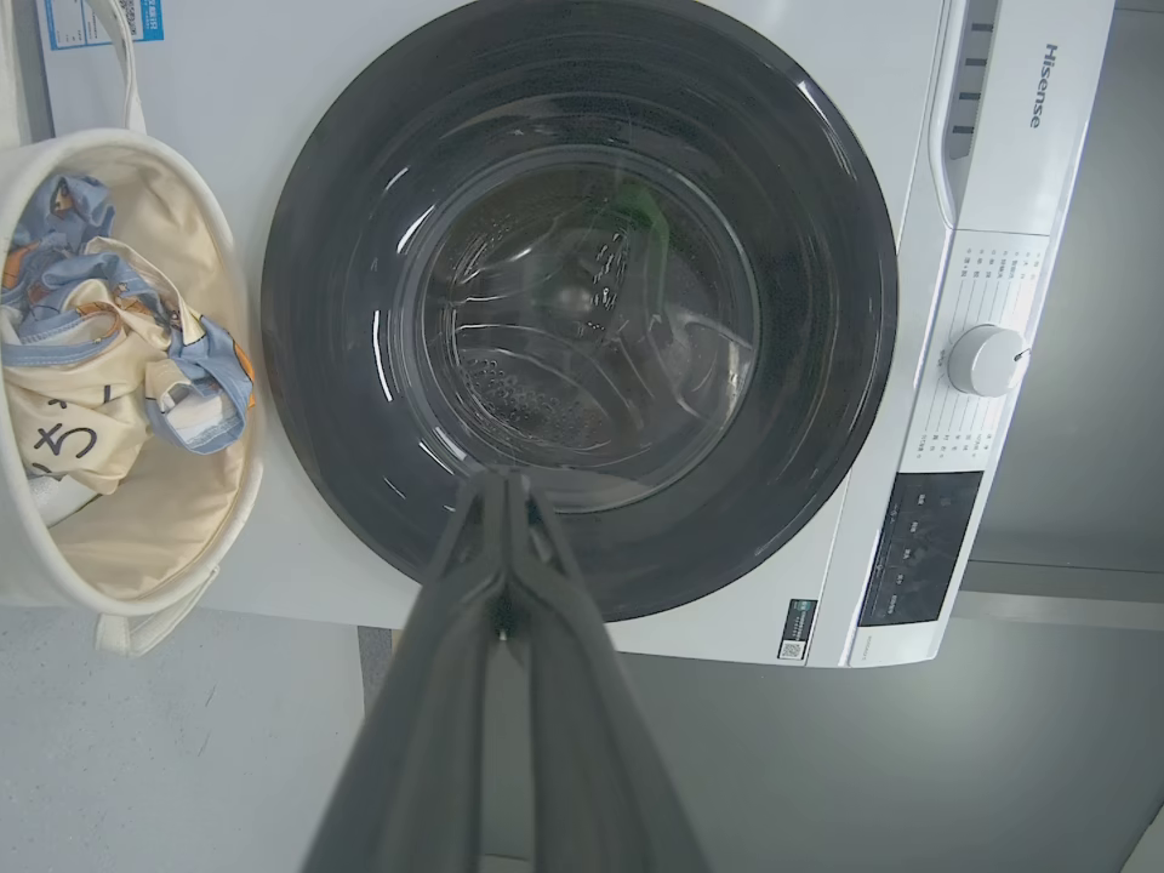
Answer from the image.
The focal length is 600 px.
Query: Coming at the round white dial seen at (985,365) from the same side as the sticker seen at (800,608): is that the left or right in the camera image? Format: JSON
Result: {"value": "left"}
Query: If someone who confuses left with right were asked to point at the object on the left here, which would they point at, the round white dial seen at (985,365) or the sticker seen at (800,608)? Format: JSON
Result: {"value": "the round white dial"}
